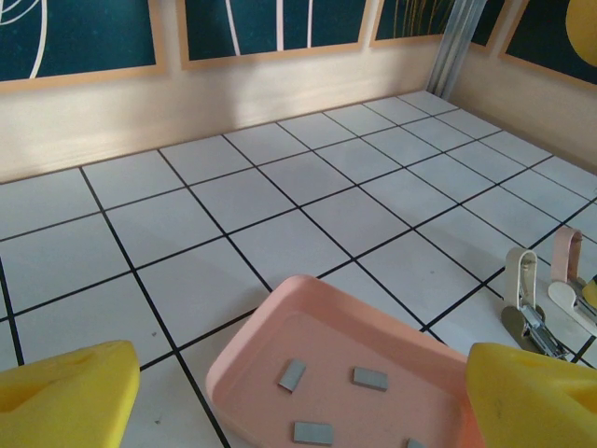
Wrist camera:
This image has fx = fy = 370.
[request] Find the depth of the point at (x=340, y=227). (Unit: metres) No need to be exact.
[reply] Somewhere near 0.43 m.
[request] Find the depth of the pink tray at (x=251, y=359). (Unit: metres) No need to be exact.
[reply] Somewhere near 0.30 m.
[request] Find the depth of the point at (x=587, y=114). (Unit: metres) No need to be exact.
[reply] Somewhere near 0.65 m.
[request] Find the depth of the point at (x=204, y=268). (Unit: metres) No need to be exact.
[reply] Somewhere near 0.37 m.
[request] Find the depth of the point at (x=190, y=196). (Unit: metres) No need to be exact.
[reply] Somewhere near 0.45 m.
